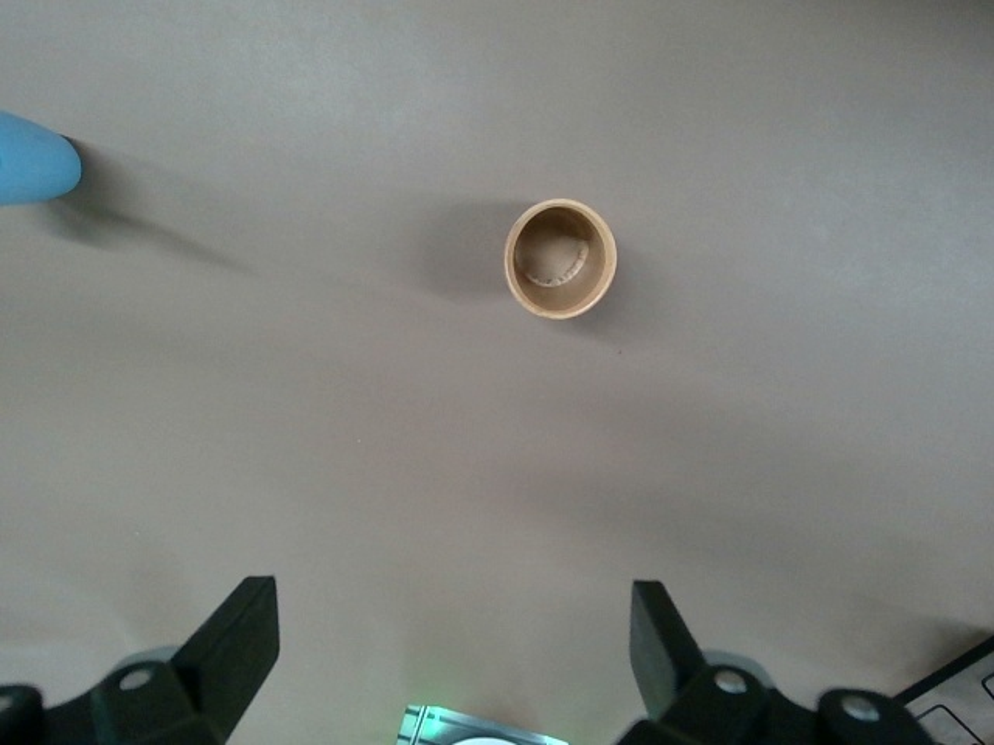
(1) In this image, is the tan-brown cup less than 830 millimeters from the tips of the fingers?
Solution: yes
